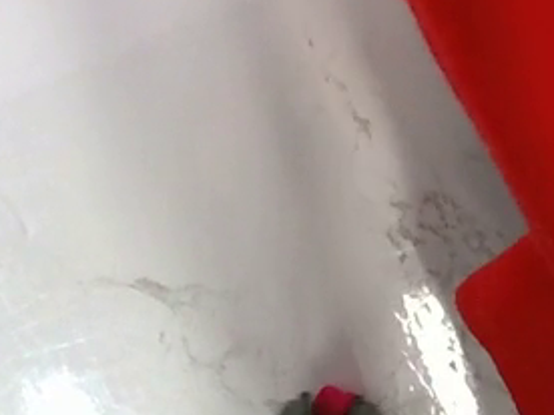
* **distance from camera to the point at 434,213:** 14.8 centimeters.
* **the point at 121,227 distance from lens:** 14.9 centimeters.
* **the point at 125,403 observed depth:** 15.1 centimeters.
